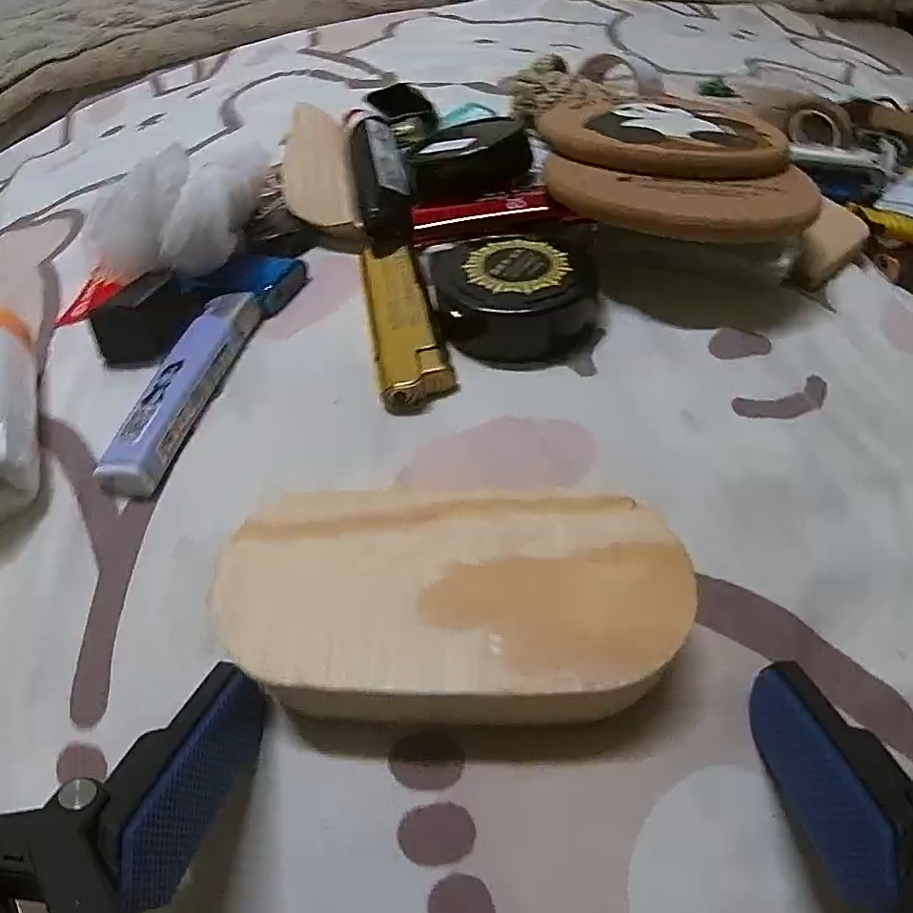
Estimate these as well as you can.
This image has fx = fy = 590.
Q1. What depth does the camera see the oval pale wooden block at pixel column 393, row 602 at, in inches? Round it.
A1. About 4 inches.

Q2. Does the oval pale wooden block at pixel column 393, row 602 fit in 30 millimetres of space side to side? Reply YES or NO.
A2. NO.

